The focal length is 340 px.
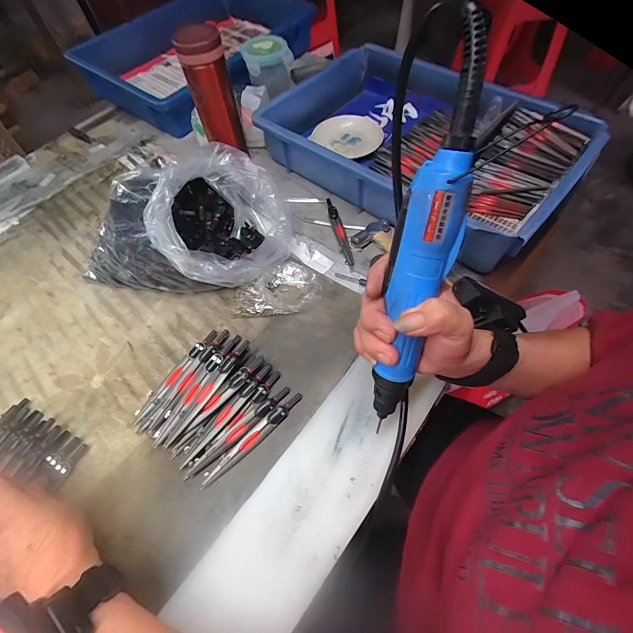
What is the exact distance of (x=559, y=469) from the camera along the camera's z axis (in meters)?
0.231

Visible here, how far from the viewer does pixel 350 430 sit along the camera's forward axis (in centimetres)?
35.3

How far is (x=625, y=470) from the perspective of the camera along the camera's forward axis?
19.1cm

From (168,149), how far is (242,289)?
1.256 ft

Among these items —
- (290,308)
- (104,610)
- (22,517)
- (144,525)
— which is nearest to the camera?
(104,610)

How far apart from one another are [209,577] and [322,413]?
0.168 meters

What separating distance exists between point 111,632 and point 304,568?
0.468 feet

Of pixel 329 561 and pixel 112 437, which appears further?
pixel 112 437

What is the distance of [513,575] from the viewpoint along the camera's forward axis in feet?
0.688

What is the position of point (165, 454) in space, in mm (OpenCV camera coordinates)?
(-158, 145, 360)

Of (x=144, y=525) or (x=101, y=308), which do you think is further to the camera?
(x=101, y=308)

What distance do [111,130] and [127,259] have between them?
1.372 feet

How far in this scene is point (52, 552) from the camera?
26.2 cm

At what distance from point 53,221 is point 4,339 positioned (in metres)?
0.211

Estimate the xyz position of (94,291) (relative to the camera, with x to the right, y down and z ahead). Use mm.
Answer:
(-307, -35, 475)

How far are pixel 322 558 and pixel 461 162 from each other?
32.4 centimetres

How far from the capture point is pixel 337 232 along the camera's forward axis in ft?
1.650

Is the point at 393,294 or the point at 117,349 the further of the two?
the point at 117,349

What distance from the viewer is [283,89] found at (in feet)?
2.164

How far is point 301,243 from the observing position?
49.7 cm

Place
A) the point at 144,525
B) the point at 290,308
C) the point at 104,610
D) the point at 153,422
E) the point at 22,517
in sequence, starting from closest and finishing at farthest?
the point at 104,610, the point at 22,517, the point at 144,525, the point at 153,422, the point at 290,308

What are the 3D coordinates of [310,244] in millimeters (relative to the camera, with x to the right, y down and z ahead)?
(-9, -105, 499)

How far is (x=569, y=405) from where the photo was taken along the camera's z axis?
251mm
